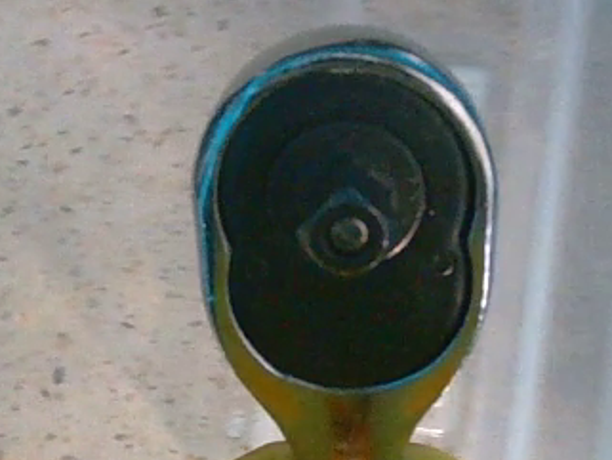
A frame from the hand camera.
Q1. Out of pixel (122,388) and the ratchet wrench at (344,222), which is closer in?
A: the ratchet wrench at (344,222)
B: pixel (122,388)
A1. A

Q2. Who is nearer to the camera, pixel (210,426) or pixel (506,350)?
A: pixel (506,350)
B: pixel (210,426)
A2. B

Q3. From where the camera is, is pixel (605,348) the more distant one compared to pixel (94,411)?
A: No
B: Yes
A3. B

